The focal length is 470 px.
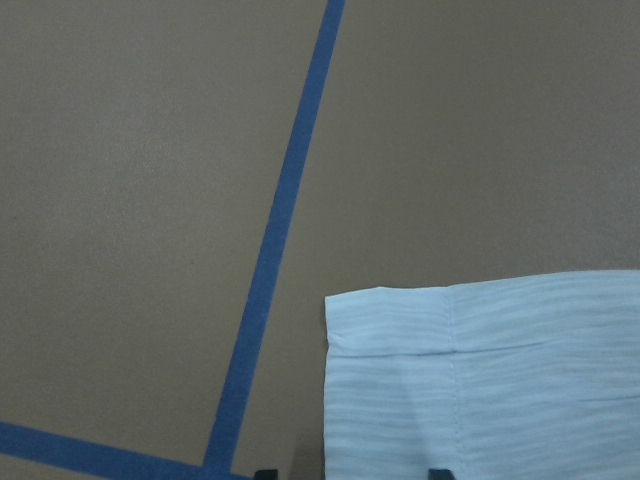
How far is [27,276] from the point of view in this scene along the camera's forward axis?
193 millimetres

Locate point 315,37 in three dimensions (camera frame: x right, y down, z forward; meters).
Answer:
(-0.003, -0.110, 0.250)

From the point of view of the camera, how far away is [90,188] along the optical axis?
0.212m

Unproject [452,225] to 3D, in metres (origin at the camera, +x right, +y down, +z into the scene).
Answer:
(0.056, -0.007, 0.199)

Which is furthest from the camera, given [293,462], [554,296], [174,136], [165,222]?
[174,136]

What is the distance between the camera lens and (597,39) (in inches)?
9.65

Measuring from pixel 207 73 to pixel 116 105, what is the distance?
0.048m

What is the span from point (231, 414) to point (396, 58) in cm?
18.9

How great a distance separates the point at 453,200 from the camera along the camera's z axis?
204 mm

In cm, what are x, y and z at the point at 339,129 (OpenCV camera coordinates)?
(0.9, -5.4, 22.3)

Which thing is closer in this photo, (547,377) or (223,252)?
(547,377)

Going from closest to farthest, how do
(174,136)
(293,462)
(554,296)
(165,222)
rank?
(293,462) < (554,296) < (165,222) < (174,136)

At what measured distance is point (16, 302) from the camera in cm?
18.8

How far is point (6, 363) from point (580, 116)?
27.2cm

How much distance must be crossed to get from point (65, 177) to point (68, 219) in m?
0.023

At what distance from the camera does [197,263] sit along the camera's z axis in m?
0.194

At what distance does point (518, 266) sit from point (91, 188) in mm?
190

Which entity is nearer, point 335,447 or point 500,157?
point 335,447

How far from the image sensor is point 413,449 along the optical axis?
0.159m

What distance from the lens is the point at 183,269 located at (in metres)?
0.193

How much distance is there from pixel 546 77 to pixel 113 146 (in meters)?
0.216

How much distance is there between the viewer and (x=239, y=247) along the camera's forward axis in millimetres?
197
